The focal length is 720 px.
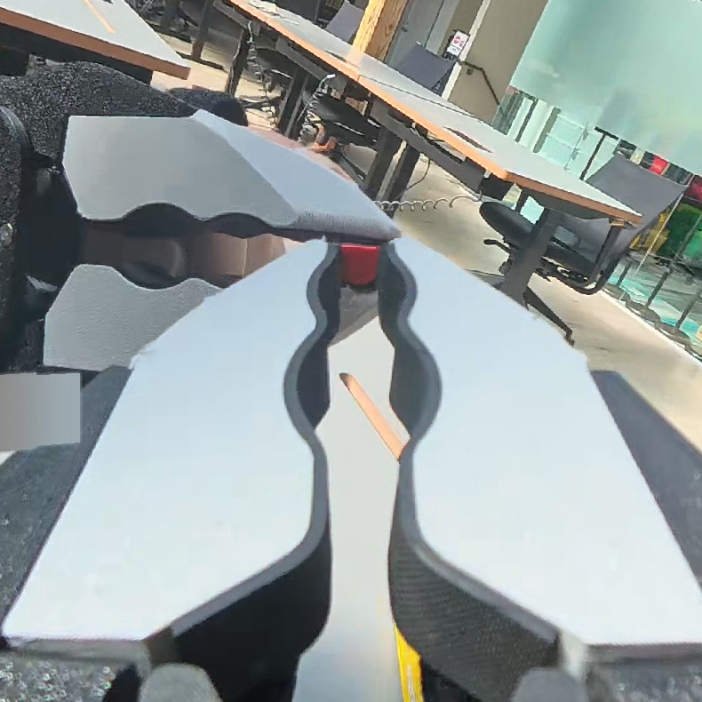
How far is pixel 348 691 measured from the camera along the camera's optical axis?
0.44 metres

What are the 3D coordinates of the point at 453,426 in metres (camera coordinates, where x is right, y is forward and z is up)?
(0.012, 0.086, -0.008)

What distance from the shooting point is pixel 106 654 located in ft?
0.21

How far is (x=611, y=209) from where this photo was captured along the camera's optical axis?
265.7 cm

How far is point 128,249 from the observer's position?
20.2 centimetres

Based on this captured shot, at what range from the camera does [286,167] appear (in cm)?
15.4

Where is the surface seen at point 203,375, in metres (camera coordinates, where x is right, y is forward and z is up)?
(-0.019, 0.094, -0.003)

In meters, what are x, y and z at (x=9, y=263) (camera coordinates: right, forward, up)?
(-0.088, 0.184, 0.024)

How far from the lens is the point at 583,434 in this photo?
0.279ft

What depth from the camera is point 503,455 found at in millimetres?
83

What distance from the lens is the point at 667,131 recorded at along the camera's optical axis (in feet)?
14.43

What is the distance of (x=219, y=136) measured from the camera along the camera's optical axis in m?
0.16
